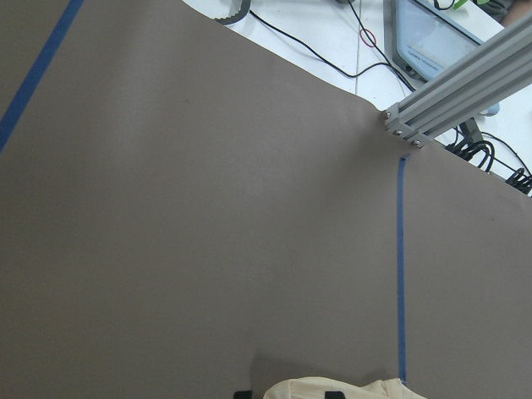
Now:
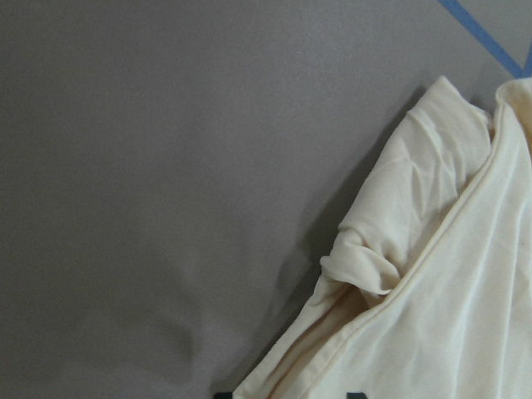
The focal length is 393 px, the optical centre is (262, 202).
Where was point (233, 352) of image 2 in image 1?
out of view
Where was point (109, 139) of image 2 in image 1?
out of view
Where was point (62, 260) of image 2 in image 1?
out of view
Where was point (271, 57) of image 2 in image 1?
out of view
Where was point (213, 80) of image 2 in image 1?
out of view
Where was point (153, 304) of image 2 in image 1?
out of view
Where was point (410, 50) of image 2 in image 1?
out of view
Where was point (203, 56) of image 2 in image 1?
out of view
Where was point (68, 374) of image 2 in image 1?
out of view
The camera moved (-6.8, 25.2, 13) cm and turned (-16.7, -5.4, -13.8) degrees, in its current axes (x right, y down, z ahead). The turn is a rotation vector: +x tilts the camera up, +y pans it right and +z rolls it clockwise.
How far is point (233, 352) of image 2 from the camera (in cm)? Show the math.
Same point in image 1: out of view, so can't triangulate
Depth by eye ≈ 17.7 cm
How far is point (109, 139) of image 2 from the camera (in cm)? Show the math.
Same point in image 1: out of view, so can't triangulate
Depth by eye ≈ 15.2 cm
